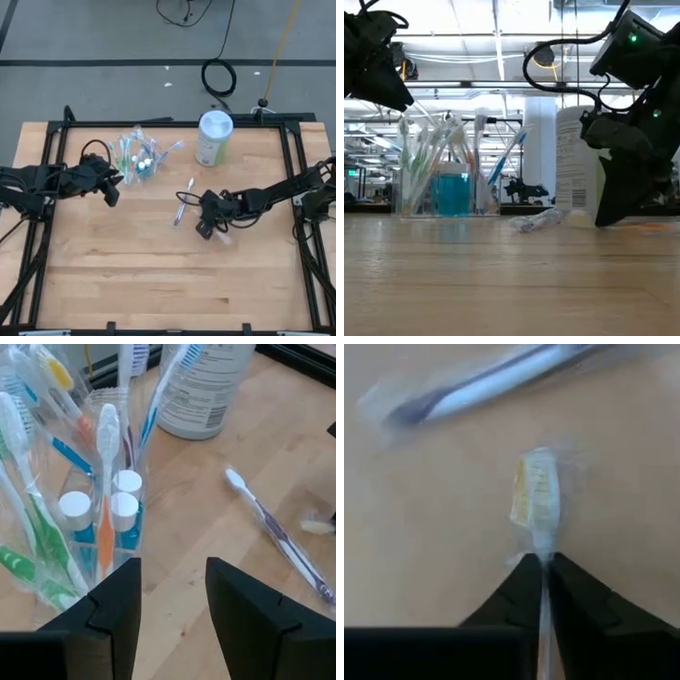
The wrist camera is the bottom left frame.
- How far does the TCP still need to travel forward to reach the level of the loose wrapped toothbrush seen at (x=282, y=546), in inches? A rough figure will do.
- 8 in
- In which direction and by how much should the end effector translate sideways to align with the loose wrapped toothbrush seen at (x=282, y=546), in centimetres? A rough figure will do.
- Right: 14 cm
